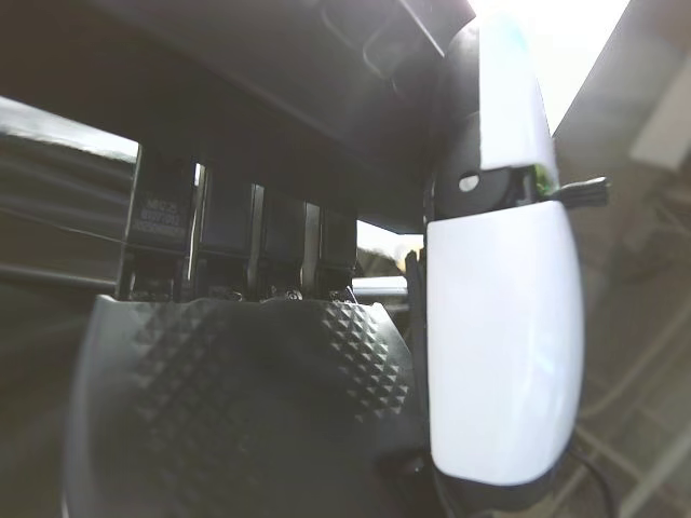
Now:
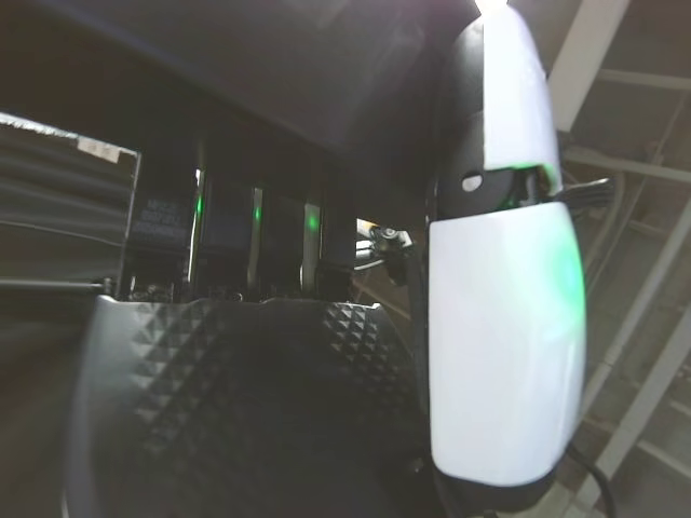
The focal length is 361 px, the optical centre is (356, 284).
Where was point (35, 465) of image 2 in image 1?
[58, 457]
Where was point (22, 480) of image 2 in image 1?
[44, 470]
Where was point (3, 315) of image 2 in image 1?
[60, 310]
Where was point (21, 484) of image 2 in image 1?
[42, 473]
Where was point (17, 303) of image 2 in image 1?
[75, 300]
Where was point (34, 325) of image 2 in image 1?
[86, 321]
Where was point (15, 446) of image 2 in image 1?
[45, 435]
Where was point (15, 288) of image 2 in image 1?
[75, 285]
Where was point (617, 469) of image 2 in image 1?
out of view
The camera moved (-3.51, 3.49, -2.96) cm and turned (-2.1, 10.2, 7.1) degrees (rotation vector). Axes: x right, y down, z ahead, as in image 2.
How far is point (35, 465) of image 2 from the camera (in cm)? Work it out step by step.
Same point in image 1: (58, 457)
Lens distortion: too large to triangulate
Depth ≈ 36.9 cm
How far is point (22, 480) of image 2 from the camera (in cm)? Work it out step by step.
Same point in image 1: (44, 470)
Lens distortion: too large to triangulate
Depth ≈ 35.6 cm
